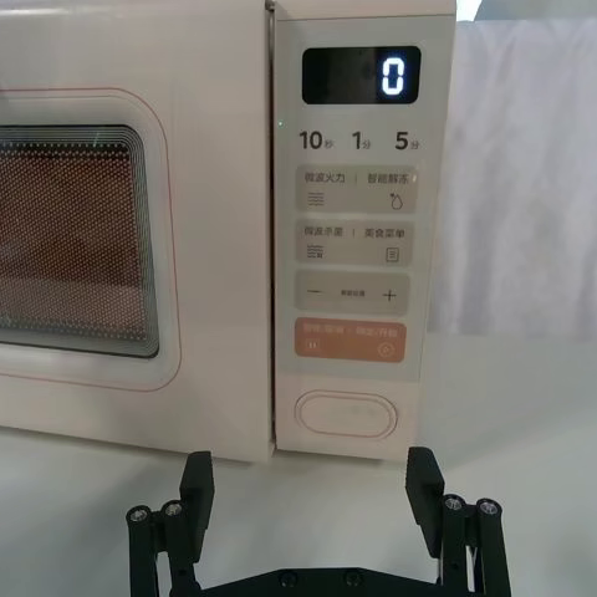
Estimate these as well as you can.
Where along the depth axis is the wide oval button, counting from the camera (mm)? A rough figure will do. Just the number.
278
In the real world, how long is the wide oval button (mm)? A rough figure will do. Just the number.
57
